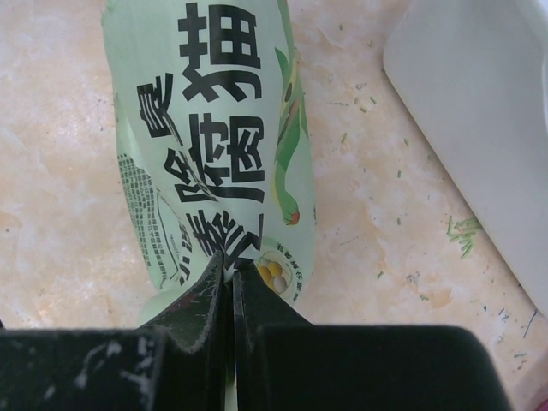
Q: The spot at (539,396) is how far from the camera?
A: About 29.5 centimeters
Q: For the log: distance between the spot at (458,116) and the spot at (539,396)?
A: About 22.4 centimeters
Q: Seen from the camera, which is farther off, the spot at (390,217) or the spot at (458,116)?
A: The spot at (390,217)
